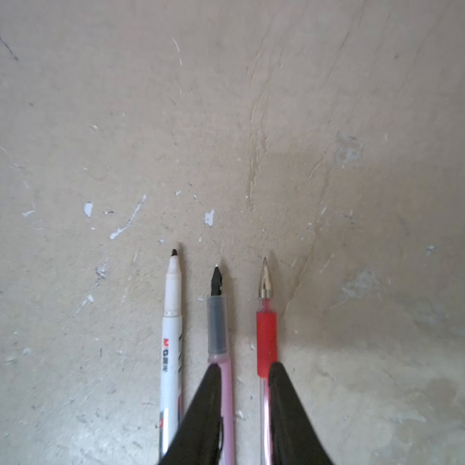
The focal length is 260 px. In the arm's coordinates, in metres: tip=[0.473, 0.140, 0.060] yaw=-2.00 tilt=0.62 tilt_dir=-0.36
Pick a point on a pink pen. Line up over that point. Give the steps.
Pink pen: at (218, 325)
Spot straight below the gripper: (247, 348)
Gap right in the image ≈ -0.014 m
Gap up in the image ≈ 0.012 m
Image right, in the arm's axes = (cos(yaw), sin(yaw)) = (cos(-2.00), sin(-2.00)) = (-0.416, -0.909)
Image up, in the arm's axes = (-sin(yaw), cos(yaw)) = (0.909, -0.416)
Move = gap right × image right + gap up × image up = -0.014 × (-0.416, -0.909) + 0.012 × (0.909, -0.416) = (0.017, 0.008) m
New position = tip + move = (0.473, 0.140) + (0.017, 0.008) = (0.490, 0.148) m
Length of the move = √(0.017² + 0.008²) = 0.019 m
Lined up to begin with (within 0.02 m)? 0.019 < 0.02, so yes
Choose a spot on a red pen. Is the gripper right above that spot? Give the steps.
Red pen: at (267, 329)
Spot straight below the gripper: (247, 348)
Gap right in the image ≈ 0.010 m
Gap up in the image ≈ 0.010 m
Image right, in the arm's axes = (cos(yaw), sin(yaw)) = (cos(-2.00), sin(-2.00)) = (-0.416, -0.909)
Image up, in the arm's axes = (-sin(yaw), cos(yaw)) = (0.909, -0.416)
Move = gap right × image right + gap up × image up = 0.010 × (-0.416, -0.909) + 0.010 × (0.909, -0.416) = (0.005, -0.013) m
New position = tip + move = (0.473, 0.140) + (0.005, -0.013) = (0.478, 0.127) m
Length of the move = √(0.005² + (-0.013)²) = 0.014 m
Lined up (within 0.02 m)? 0.014 < 0.02, so yes
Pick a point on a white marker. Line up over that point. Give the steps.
White marker: at (171, 322)
Spot straight below the gripper: (247, 348)
Gap right in the image ≈ -0.039 m
Gap up in the image ≈ 0.013 m
Image right, in the arm's axes = (cos(yaw), sin(yaw)) = (cos(-2.00), sin(-2.00)) = (-0.416, -0.909)
Image up, in the arm's axes = (-sin(yaw), cos(yaw)) = (0.909, -0.416)
Move = gap right × image right + gap up × image up = -0.039 × (-0.416, -0.909) + 0.013 × (0.909, -0.416) = (0.028, 0.030) m
New position = tip + move = (0.473, 0.140) + (0.028, 0.030) = (0.501, 0.170) m
Length of the move = √(0.028² + 0.030²) = 0.041 m
Lined up to begin with (within 0.02 m)? 0.041 ≥ 0.02, so no
